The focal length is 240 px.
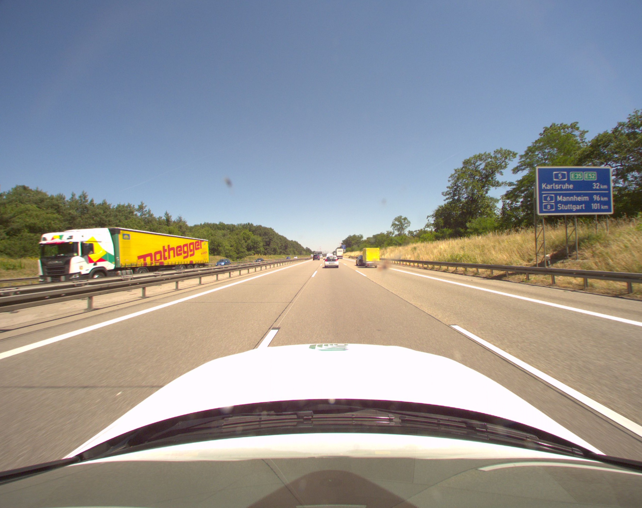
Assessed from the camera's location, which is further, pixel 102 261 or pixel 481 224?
pixel 481 224

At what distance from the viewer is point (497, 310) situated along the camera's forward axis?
633cm

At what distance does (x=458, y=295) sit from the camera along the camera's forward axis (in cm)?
865

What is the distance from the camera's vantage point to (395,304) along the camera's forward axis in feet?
24.0

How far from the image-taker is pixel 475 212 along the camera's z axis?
147 feet

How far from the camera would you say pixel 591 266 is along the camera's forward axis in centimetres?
1065

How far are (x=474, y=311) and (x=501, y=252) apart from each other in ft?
48.3

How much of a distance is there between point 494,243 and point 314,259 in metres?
52.4

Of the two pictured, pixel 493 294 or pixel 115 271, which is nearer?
pixel 493 294

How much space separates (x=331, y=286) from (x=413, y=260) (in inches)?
970

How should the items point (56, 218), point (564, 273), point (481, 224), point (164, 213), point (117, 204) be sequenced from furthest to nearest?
1. point (164, 213)
2. point (117, 204)
3. point (56, 218)
4. point (481, 224)
5. point (564, 273)

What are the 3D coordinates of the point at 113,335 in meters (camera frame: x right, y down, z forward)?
(-4.12, 1.58, 4.66)

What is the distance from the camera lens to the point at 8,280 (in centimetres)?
1934

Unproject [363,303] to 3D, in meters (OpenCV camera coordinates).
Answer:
(1.19, 1.55, 7.44)

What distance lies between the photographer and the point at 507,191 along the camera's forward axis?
3180 centimetres

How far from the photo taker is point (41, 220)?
38.3 m

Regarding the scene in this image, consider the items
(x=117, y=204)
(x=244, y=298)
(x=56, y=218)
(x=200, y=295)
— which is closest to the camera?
(x=244, y=298)

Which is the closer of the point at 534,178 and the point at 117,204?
the point at 534,178

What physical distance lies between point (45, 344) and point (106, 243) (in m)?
16.3

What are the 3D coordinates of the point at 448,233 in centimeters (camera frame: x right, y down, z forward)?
(2684, -406, 5225)

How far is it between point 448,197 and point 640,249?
42.2 metres

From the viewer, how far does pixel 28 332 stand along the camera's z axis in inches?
198

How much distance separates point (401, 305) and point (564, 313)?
3859 mm
